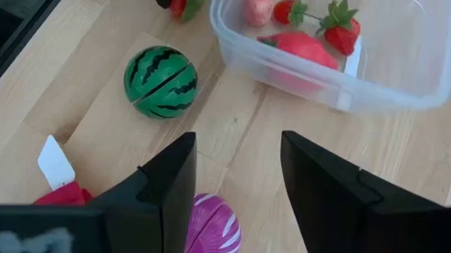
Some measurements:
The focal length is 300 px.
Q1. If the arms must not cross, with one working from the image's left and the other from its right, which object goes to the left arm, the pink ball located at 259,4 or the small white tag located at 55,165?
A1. The small white tag

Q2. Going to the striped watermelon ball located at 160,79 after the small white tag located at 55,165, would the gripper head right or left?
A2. Right

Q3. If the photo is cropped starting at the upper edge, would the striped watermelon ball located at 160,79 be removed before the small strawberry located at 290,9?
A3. No

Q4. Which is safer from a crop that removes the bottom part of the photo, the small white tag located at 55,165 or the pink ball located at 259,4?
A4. The pink ball

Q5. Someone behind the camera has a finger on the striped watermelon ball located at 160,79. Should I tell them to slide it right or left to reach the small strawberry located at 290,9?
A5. Right

